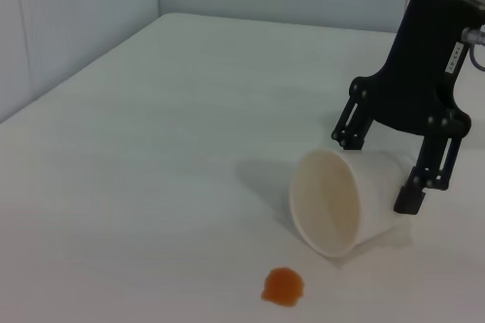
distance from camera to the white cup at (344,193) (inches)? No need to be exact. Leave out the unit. 16
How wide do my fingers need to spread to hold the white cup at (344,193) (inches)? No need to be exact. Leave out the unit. 3
